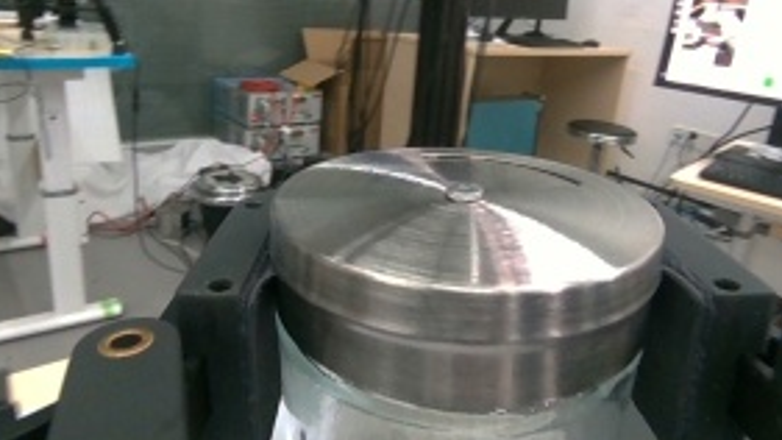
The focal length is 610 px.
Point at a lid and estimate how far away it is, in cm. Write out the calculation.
Position in the image: (466, 260)
Edge pixels: (282, 281), (655, 281)
Size in pixels = 655 - 282 = 373 px
Real size ≈ 4.8 cm
Depth = focal length · real size / size in pixels = 610 · 4.8 / 373 = 7.8 cm
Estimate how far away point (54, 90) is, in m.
1.496
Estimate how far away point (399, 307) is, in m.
0.069
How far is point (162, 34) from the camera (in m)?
3.420
